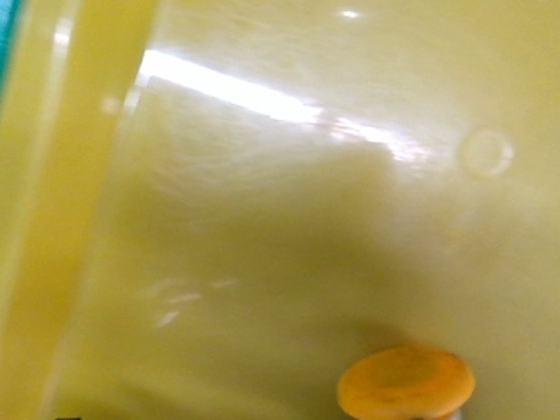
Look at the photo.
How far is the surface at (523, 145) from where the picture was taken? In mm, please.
about 169 mm

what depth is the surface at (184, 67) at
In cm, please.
about 17.2 cm

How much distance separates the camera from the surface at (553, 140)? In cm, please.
about 16.9 cm

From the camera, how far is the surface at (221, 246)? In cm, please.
about 17.6 cm

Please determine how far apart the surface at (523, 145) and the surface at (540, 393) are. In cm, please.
about 8.0 cm

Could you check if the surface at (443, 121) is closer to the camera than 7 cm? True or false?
false

